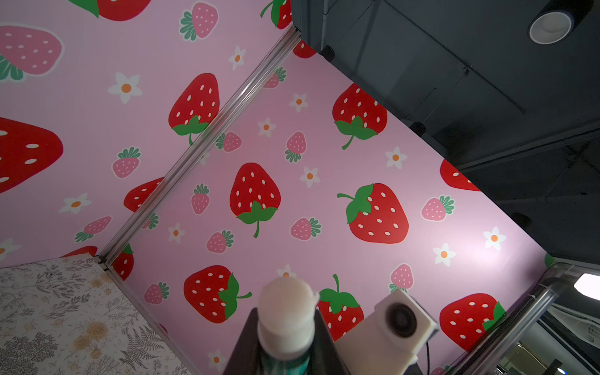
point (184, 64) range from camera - 49.2 centimetres
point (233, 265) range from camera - 65.5 centimetres
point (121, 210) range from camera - 61.4 centimetres
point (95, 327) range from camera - 48.6 centimetres
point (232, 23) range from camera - 52.4 centimetres
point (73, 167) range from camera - 43.7 centimetres
